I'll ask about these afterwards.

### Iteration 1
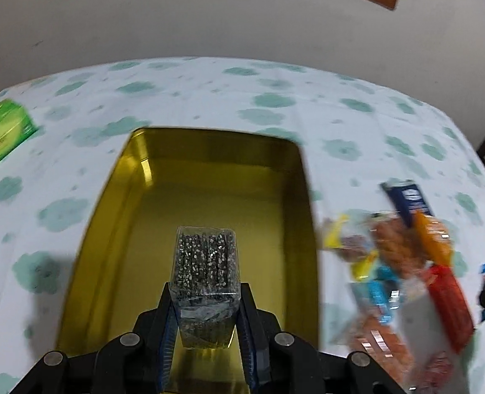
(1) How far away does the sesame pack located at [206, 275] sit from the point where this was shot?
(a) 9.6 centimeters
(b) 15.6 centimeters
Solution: (a) 9.6 centimeters
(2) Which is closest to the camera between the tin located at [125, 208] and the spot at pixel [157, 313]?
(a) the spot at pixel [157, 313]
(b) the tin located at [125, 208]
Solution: (a) the spot at pixel [157, 313]
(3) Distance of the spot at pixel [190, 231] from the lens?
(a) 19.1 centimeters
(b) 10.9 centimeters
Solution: (b) 10.9 centimeters

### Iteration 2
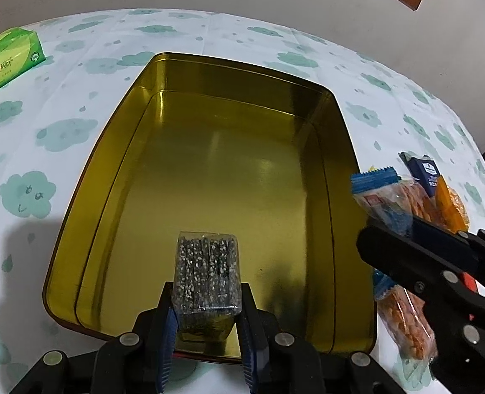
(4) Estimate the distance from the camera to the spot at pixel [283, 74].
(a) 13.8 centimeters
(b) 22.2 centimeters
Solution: (b) 22.2 centimeters

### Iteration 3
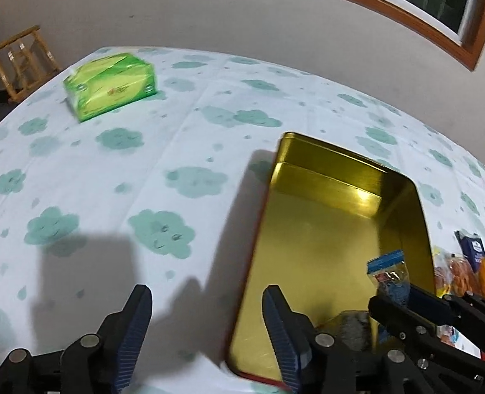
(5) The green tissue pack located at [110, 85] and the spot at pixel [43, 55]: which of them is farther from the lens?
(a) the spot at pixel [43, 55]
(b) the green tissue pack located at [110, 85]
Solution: (a) the spot at pixel [43, 55]
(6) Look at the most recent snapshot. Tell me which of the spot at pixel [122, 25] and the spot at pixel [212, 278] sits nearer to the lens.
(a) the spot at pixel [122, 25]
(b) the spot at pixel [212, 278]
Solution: (b) the spot at pixel [212, 278]
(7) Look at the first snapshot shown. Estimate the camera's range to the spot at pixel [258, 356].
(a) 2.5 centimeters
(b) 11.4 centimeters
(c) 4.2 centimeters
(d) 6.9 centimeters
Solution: (d) 6.9 centimeters

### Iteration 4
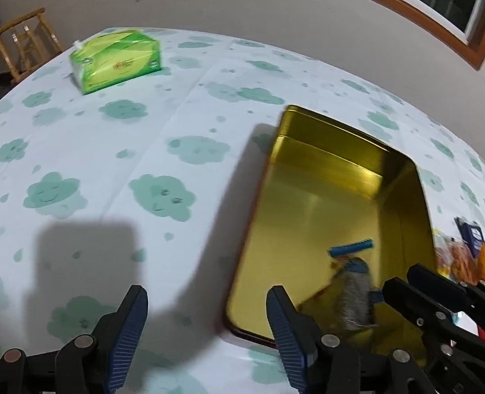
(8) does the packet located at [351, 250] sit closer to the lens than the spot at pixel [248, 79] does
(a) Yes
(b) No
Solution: (a) Yes
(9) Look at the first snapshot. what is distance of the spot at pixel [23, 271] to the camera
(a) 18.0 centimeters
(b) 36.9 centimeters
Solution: (a) 18.0 centimeters

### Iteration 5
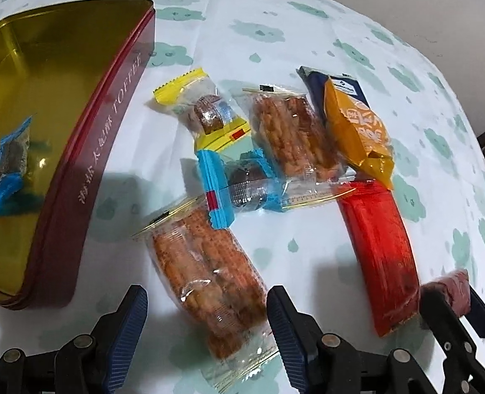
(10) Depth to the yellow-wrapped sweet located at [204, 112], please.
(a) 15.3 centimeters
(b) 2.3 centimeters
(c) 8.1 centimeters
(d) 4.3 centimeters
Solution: (a) 15.3 centimeters
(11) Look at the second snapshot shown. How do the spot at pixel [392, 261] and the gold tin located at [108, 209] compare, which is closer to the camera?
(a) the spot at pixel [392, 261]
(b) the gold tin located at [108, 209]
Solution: (a) the spot at pixel [392, 261]
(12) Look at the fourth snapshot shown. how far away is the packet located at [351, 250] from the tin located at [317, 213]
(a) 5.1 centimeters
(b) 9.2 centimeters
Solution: (a) 5.1 centimeters
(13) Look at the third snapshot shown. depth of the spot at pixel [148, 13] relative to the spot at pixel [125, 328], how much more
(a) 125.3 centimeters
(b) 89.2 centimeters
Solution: (b) 89.2 centimeters
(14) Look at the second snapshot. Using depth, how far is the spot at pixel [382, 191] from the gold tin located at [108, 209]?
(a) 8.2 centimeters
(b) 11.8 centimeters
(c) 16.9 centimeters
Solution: (c) 16.9 centimeters
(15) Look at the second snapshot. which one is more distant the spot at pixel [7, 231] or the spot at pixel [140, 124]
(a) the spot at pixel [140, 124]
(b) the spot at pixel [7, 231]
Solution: (a) the spot at pixel [140, 124]
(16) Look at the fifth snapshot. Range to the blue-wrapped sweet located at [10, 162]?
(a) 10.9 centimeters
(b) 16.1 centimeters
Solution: (a) 10.9 centimeters
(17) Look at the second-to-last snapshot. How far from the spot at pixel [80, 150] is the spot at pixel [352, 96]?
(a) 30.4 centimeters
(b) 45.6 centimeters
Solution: (b) 45.6 centimeters
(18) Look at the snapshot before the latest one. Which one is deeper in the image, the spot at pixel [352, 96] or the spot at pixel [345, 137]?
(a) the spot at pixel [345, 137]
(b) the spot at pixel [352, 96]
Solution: (b) the spot at pixel [352, 96]
